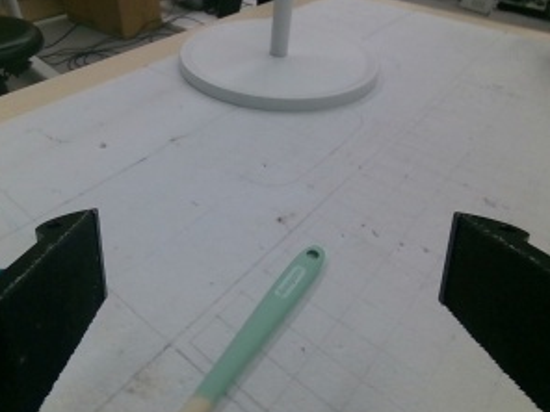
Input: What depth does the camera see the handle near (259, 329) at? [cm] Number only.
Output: 19.6
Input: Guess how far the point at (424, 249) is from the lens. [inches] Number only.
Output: 9.9
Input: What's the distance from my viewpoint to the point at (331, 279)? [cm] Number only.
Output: 22.7
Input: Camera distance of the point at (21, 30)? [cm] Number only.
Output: 99.7
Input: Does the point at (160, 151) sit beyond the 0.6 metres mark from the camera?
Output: no
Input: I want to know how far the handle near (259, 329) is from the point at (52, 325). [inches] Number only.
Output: 5.3
